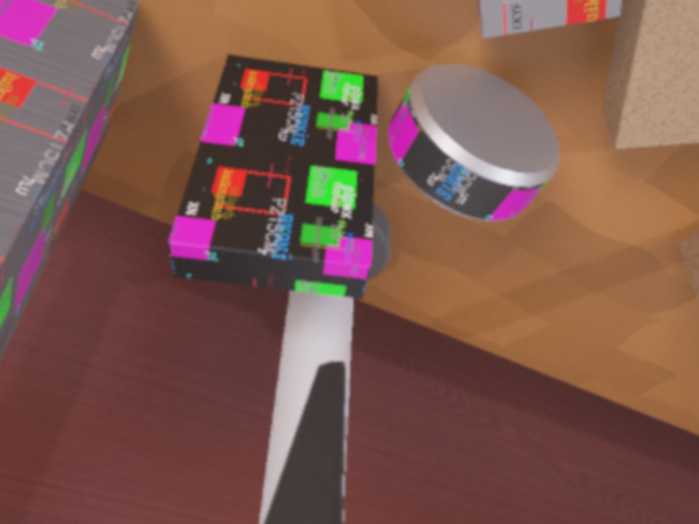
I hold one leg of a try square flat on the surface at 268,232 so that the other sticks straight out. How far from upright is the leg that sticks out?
90°
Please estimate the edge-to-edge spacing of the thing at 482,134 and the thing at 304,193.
0.7cm
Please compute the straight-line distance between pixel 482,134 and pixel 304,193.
9.0cm
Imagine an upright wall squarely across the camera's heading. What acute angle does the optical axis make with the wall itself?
51°
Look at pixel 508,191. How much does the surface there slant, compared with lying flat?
16°
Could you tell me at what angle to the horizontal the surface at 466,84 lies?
90°
